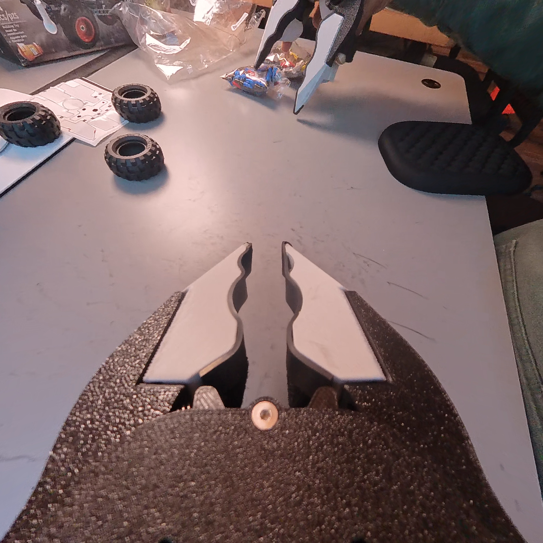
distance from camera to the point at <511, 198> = 327 mm
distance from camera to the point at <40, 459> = 134 mm
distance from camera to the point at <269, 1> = 455 mm
